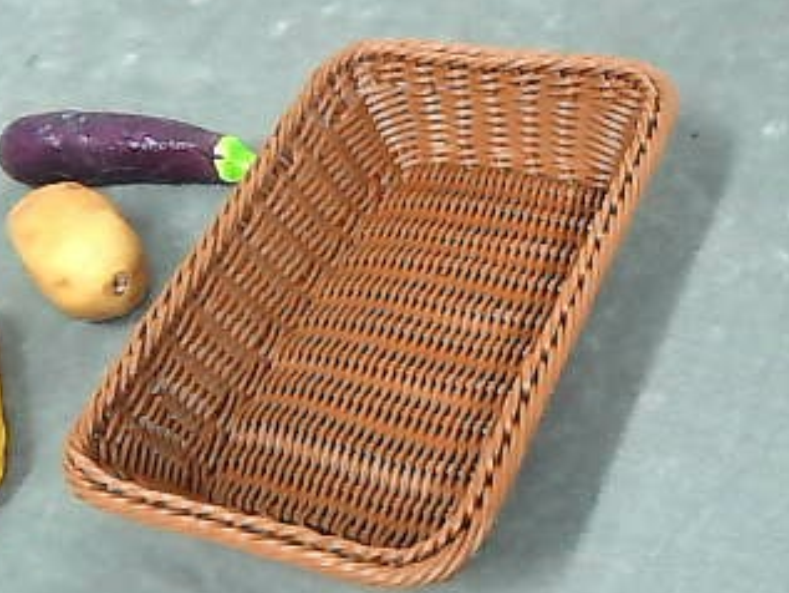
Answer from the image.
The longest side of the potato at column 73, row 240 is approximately 83mm.
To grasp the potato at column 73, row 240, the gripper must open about 53mm.
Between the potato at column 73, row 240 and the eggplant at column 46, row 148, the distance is 114mm.
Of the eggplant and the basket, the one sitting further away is the eggplant.
